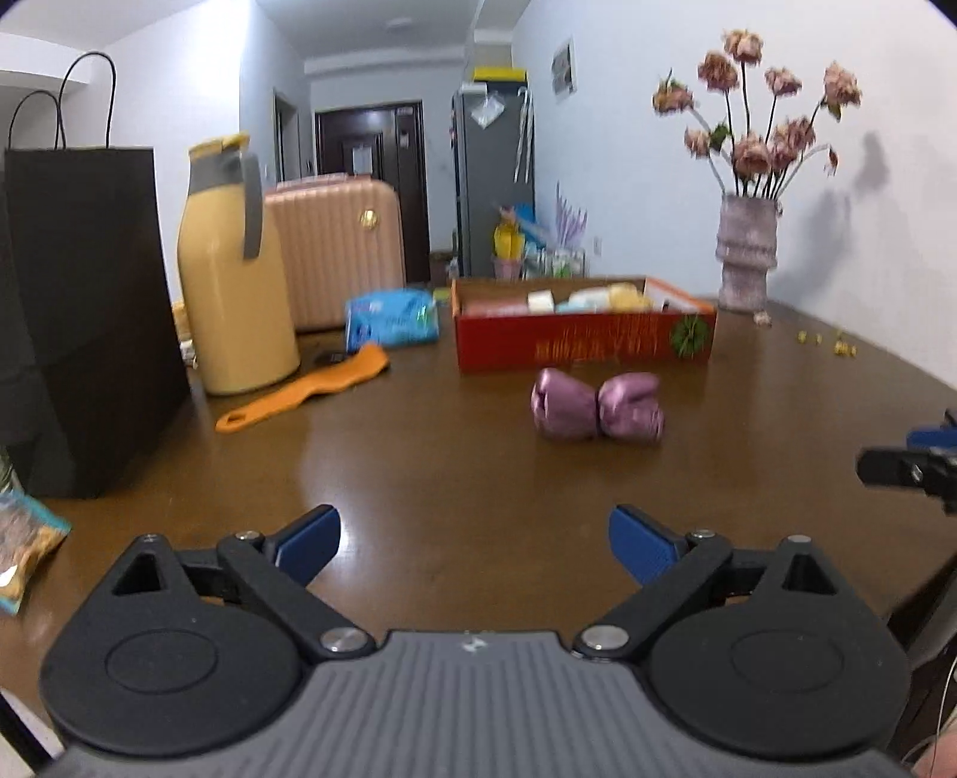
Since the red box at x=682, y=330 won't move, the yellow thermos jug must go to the right in the image to meet it.
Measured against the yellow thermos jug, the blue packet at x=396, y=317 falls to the right in the image.
